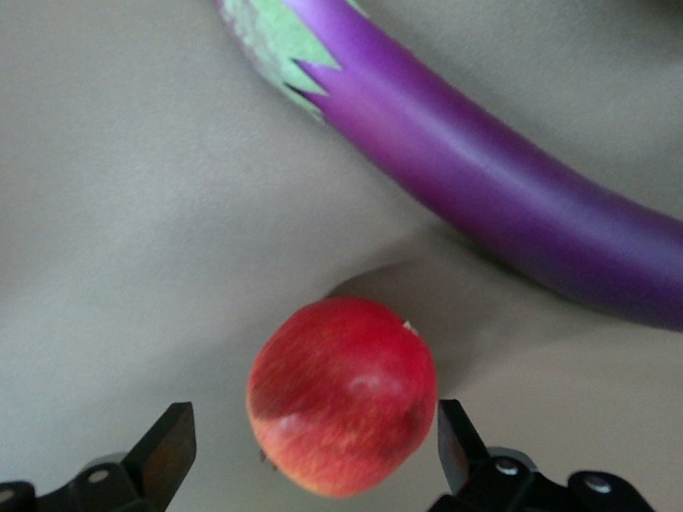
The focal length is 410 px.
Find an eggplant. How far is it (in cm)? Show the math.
Position in the image: (490, 180)
Endpoints: (425, 204), (486, 112)
Apparent size = sqrt((486 - 425)^2 + (204 - 112)^2) = 110 px
Real size: about 3.5 cm
Depth = focal length * real size / apparent size = 410 * 3.5 / 110 = 13.0 cm
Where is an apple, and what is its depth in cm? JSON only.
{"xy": [344, 396], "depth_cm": 14.2}
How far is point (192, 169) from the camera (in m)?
0.187
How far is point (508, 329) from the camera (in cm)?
18.9
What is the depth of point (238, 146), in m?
0.179
